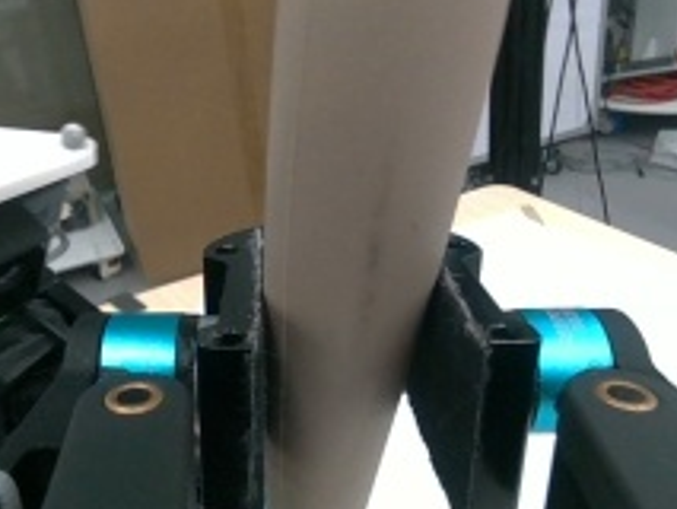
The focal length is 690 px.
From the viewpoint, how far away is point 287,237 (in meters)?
0.088

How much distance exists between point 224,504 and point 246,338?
22 mm

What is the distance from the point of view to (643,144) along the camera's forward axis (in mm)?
2733

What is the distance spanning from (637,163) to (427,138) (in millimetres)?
2708

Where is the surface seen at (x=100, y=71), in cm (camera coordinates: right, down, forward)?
(-61.8, -47.4, 173.2)

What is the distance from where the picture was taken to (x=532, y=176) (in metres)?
1.567

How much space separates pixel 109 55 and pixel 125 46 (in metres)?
0.048

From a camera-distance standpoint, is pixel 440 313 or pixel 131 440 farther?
pixel 440 313

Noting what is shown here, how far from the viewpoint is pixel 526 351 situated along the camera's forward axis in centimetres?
8.0

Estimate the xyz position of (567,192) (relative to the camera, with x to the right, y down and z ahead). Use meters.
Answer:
(0.750, -0.205, 2.387)

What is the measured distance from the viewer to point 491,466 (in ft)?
0.282

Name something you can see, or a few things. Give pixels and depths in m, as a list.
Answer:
- thick shaft (370, 167): 0.080 m

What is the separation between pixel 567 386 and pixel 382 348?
27 mm

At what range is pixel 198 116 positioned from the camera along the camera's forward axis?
1.866 m

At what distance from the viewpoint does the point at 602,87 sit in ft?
9.298

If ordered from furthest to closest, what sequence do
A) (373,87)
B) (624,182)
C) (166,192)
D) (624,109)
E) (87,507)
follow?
1. (624,109)
2. (624,182)
3. (166,192)
4. (373,87)
5. (87,507)

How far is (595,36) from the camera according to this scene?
93.63 inches
